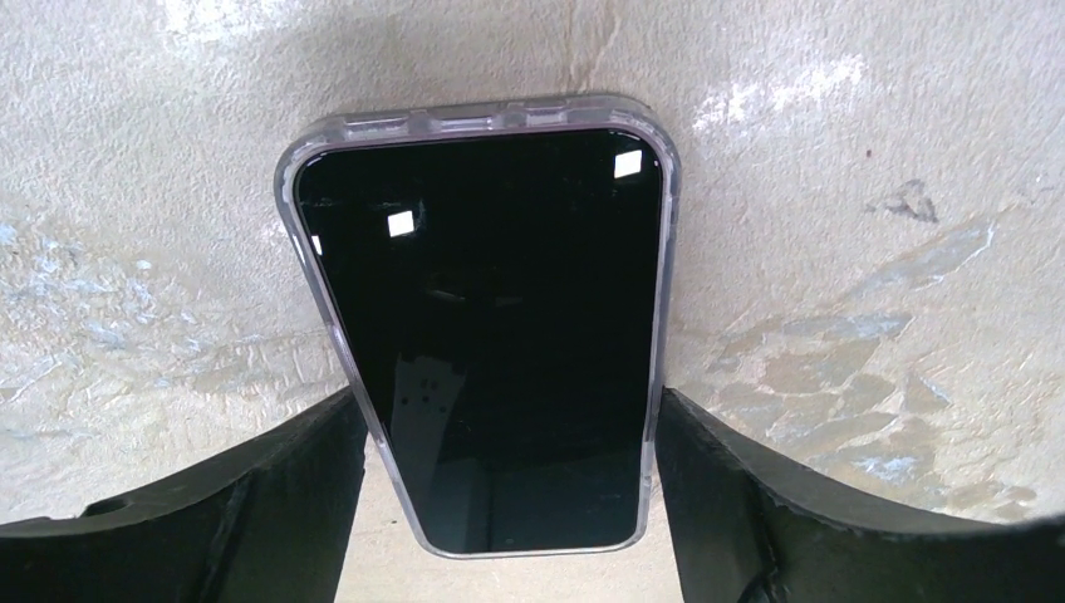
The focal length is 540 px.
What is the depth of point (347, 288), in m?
0.114
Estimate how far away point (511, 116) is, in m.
0.096
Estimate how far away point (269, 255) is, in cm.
11.9
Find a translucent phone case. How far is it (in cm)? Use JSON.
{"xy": [593, 112], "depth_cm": 9.6}
